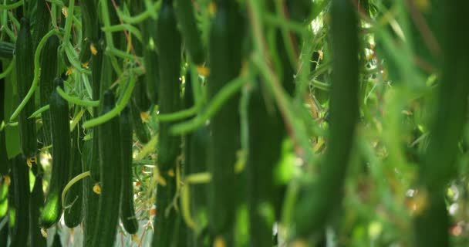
Next: overall length of the dark green cucumber at <58, 157>. Roughly is fine. Tell me briefly.
I'd put the dark green cucumber at <58, 157> at 29 cm.

Find the true width of the green stem at <35, 73>. Roughly is fine. Tell me briefly.
Around 1 cm, I'd say.

At what distance from the camera does the dark green cucumber at <58, 157> appear? Roughly is fine. Tell me briefly.
Its depth is about 234 cm.

